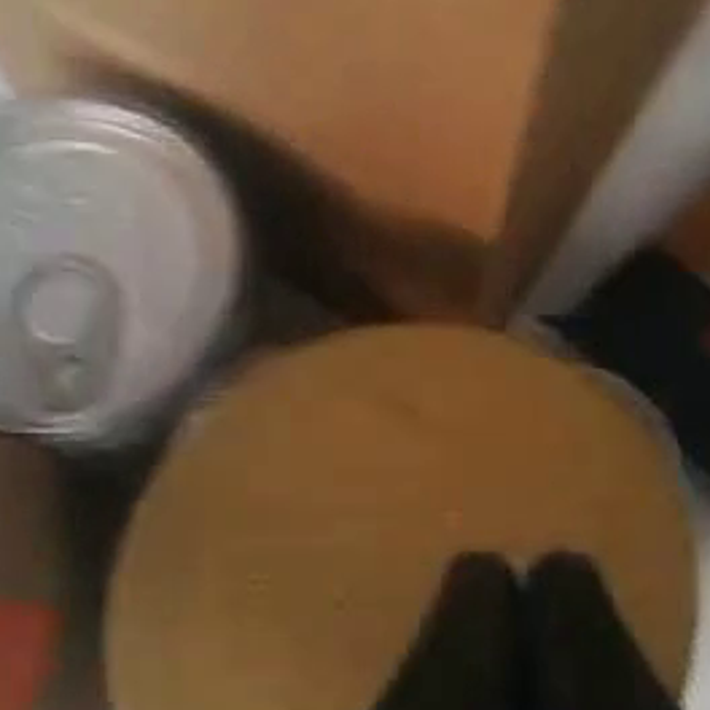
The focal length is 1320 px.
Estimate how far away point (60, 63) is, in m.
0.293
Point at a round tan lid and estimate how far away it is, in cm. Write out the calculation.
Position in the image: (299, 525)
Opposite edges: (109, 662), (665, 451)
Size in the image = sqrt((665 - 109)^2 + (662 - 451)^2) = 595 px
Physical size ≈ 9.4 cm
Distance from the camera = focal length * physical size / size in the image = 1320 * 9.4 / 595 = 20.9 cm
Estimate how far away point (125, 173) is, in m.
0.268
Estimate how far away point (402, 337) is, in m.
0.223
